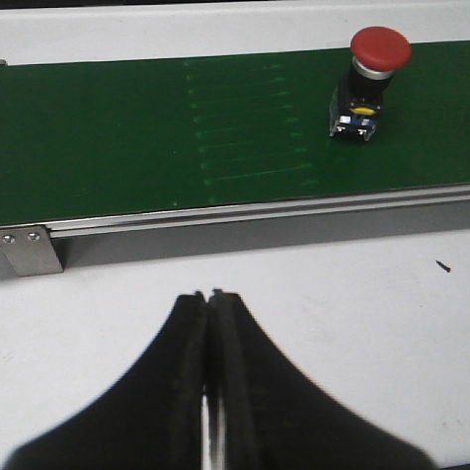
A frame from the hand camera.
the red button real width - 38 mm.
camera range to the metal bracket at pixel 27,247 - 332 mm.
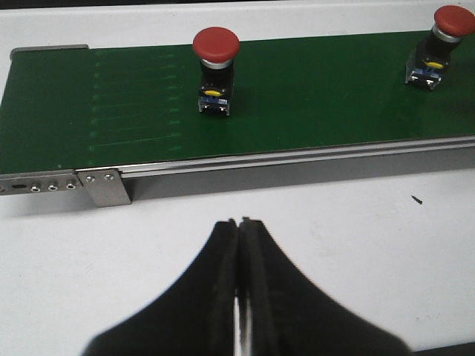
camera range to the red button at pixel 215,44 - 292 mm.
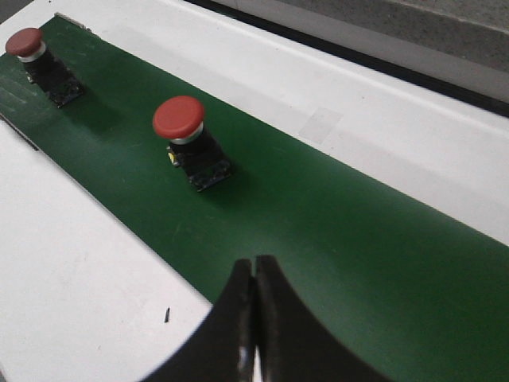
camera range to the green conveyor belt - 251 mm.
